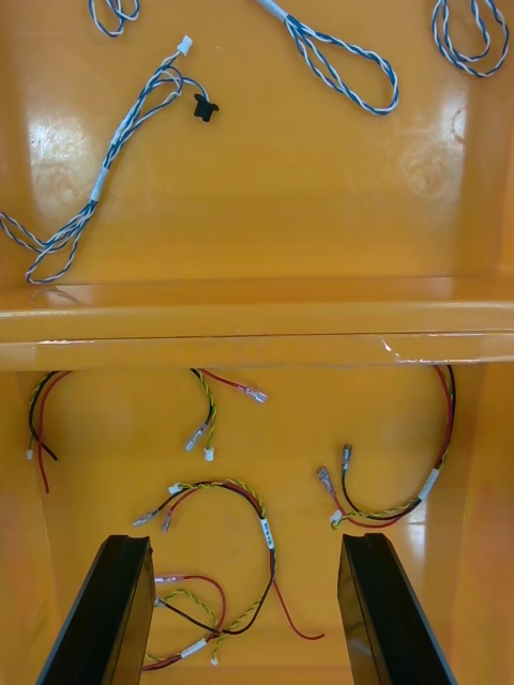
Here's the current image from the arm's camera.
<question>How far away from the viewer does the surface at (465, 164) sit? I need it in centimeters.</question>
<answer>24.1 centimeters</answer>
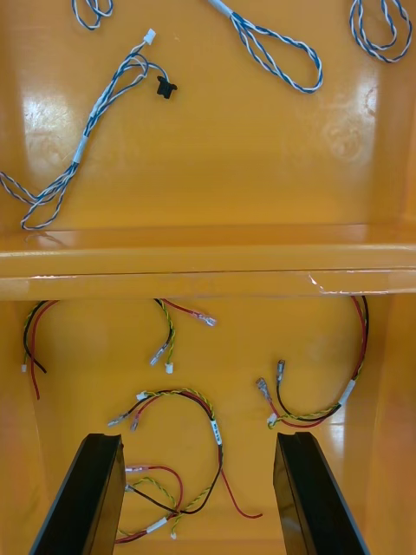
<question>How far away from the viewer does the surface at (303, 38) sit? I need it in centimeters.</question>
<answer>22.5 centimeters</answer>
